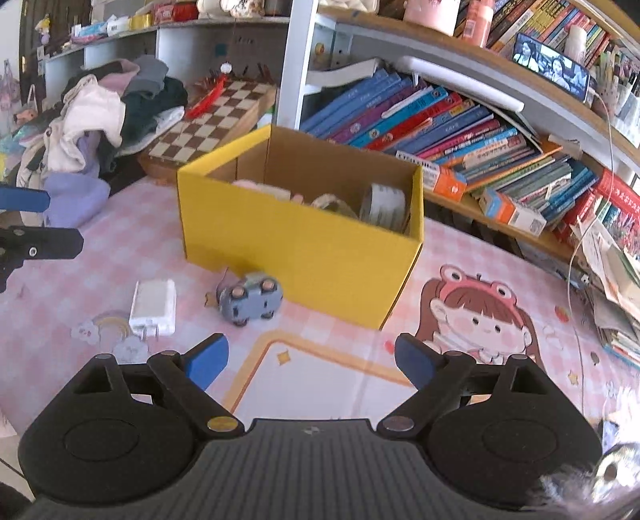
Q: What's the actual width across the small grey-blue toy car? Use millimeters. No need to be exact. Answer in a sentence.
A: From the image, the width of the small grey-blue toy car is estimated at 42 mm.
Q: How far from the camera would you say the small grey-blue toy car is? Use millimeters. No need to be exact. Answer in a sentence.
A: From the look of it, the small grey-blue toy car is 267 mm from the camera.
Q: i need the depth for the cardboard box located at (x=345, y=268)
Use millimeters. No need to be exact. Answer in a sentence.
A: The distance from the camera to the cardboard box located at (x=345, y=268) is 265 mm.
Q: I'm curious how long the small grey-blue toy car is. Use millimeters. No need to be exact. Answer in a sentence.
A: Judging from the image, the small grey-blue toy car is about 62 mm long.
